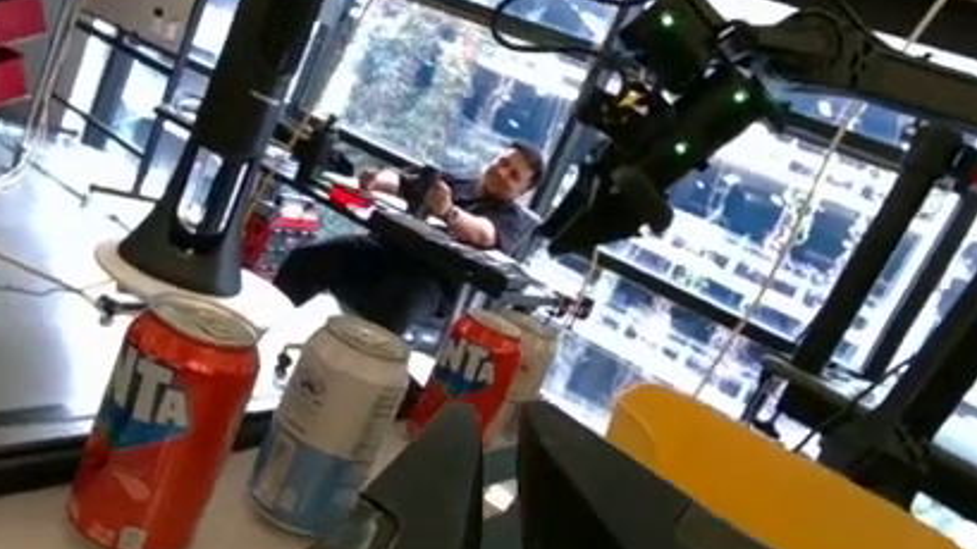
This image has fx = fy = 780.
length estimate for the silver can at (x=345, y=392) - 13 centimetres.
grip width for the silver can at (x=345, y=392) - 6 centimetres.
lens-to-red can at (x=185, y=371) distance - 35 centimetres.
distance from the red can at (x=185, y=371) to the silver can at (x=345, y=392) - 11 centimetres.
